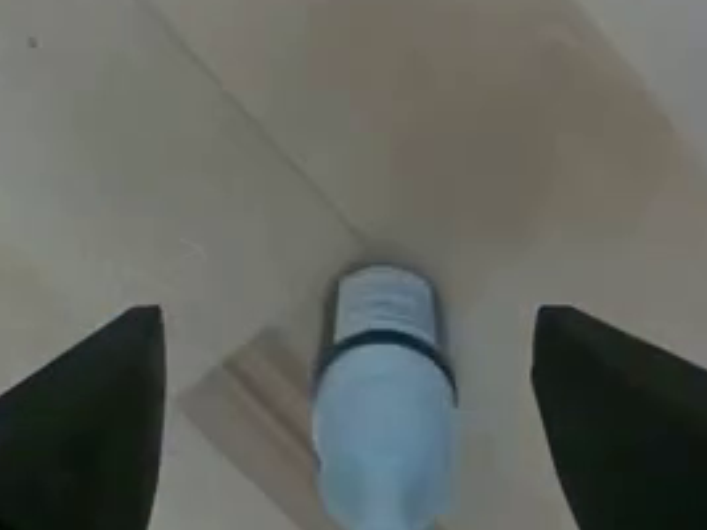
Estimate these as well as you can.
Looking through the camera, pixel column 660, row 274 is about 0.135 m away.
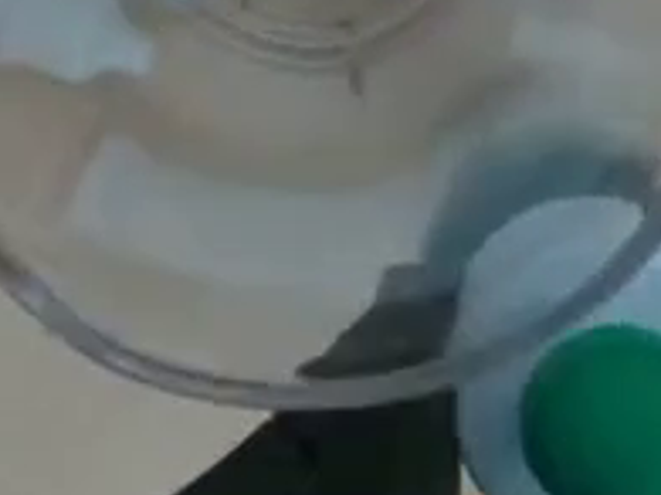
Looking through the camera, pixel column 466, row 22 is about 0.176 m away.
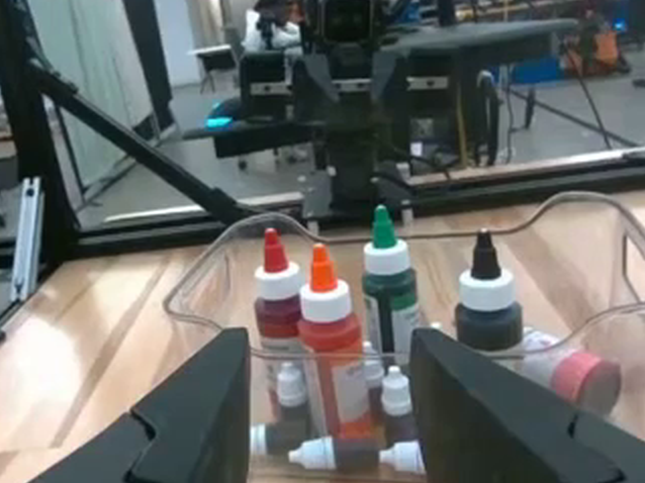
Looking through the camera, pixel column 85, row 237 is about 0.806 m away.
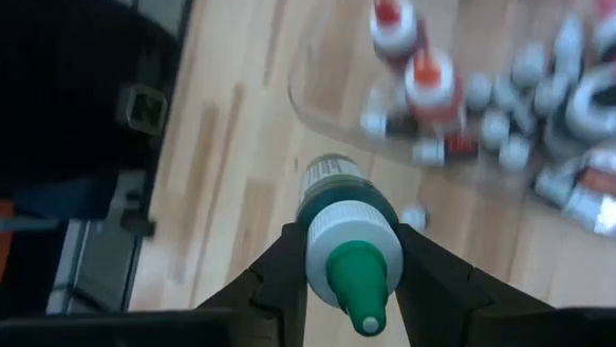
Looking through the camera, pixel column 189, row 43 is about 0.439 m away.
